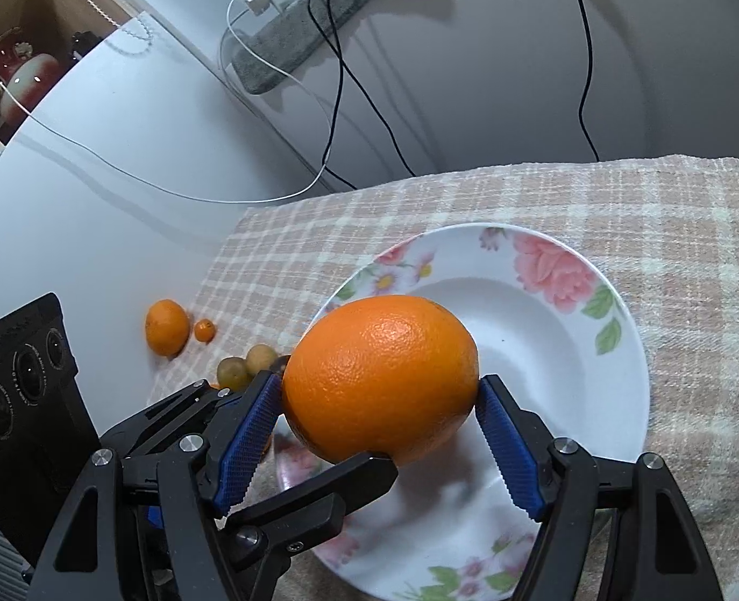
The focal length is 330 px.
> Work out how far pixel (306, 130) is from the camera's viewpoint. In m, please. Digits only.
0.483
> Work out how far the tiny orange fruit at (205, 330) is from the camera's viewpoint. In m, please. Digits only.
0.335
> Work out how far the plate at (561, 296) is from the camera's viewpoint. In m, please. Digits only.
0.124
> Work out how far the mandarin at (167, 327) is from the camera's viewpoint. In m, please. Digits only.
0.363
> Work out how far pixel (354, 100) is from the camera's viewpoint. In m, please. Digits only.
0.391
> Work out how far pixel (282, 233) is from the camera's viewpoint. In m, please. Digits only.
0.360
